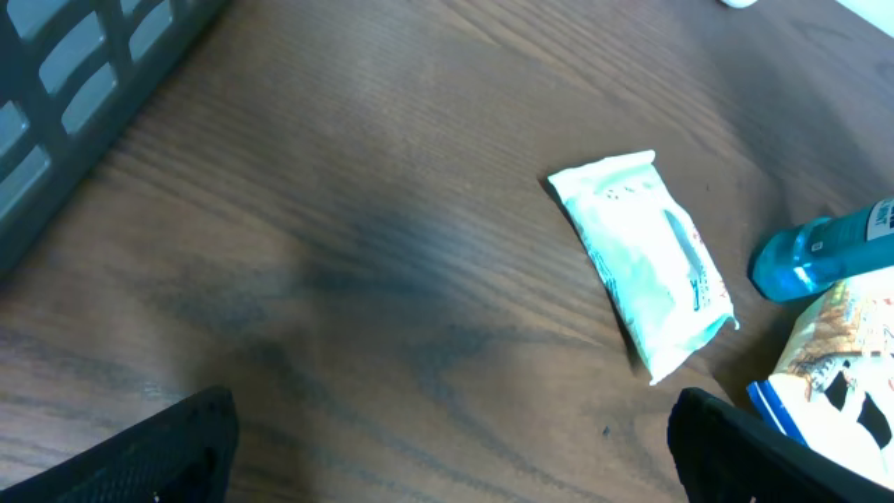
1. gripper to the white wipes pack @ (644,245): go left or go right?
right
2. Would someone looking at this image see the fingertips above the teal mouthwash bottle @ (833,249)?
no
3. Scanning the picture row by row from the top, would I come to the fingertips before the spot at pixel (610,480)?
yes
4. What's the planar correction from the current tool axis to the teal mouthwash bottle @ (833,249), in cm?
right: 23.7 cm, down: 4.8 cm
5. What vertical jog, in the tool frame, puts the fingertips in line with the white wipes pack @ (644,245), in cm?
down: 2.9 cm
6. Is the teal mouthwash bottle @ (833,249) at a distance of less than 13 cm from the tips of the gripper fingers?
no
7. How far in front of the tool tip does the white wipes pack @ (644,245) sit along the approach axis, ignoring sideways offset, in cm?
approx. 14.5 cm
